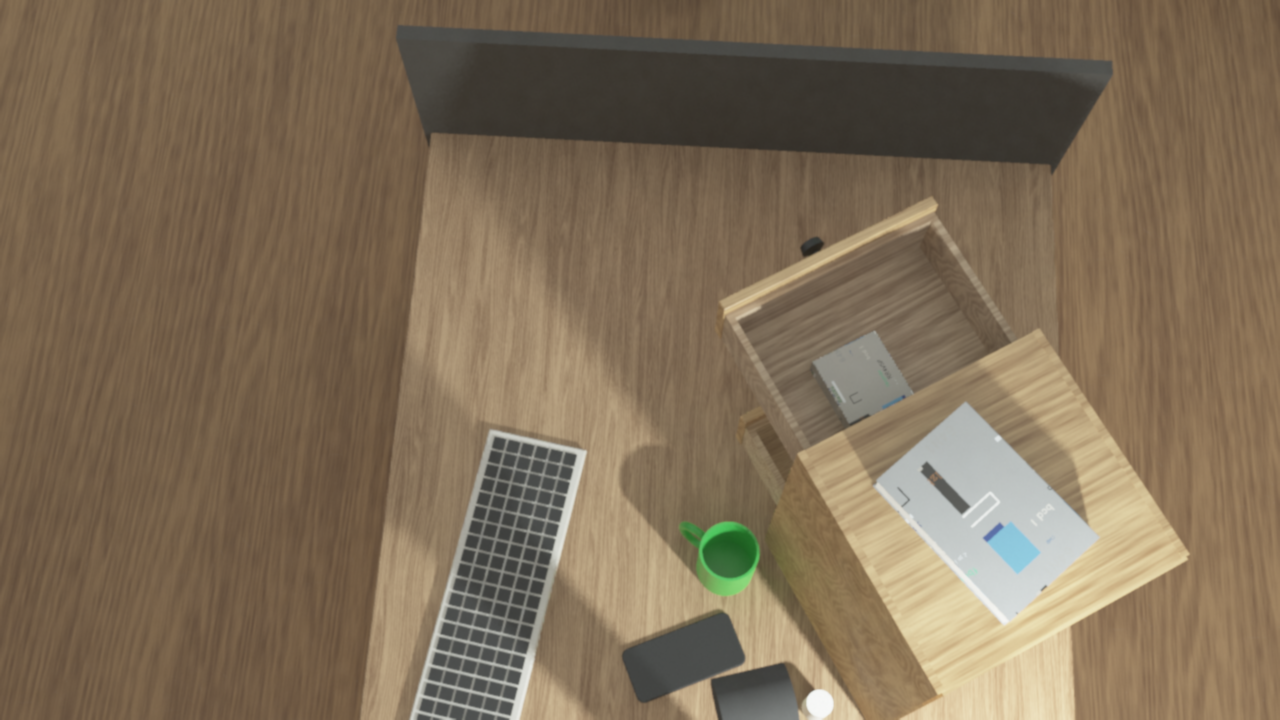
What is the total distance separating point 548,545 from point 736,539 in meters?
0.238

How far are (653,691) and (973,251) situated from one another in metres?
0.742

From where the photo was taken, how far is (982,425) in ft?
4.569

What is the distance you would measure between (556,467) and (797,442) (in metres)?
0.451

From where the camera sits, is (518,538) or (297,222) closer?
(518,538)

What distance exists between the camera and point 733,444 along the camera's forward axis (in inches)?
72.13

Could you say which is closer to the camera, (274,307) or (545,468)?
(545,468)

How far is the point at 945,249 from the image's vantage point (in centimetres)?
152.3

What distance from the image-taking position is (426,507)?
1804 mm

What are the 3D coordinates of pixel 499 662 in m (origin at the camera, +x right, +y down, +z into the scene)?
(-0.173, 0.374, 1.722)

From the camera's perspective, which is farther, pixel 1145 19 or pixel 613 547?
pixel 1145 19

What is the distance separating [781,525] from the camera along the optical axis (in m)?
1.645

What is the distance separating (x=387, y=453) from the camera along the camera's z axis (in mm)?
2490

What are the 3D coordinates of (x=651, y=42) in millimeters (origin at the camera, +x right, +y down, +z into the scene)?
(14, -400, 1756)

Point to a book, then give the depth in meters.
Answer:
(985, 512), 1.363 meters

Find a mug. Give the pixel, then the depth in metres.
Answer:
(723,556), 1.778 metres

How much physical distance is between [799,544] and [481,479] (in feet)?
1.448

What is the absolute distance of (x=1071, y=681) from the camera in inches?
68.08

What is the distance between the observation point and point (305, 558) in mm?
2427
